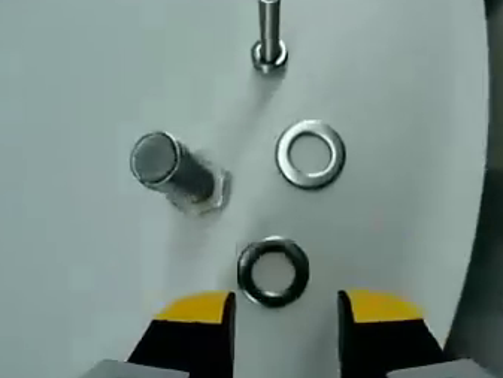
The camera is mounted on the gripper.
### If a robot asked for the item further right, in the camera's view, chose wrongly, which did it take, the washer at (312, 127) or the shiny metal cylinder at (163, 165)?
The shiny metal cylinder.

### In this photo, which way should my eyes move to go from the washer at (312, 127) to the shiny metal cylinder at (163, 165), left or right?
Left.

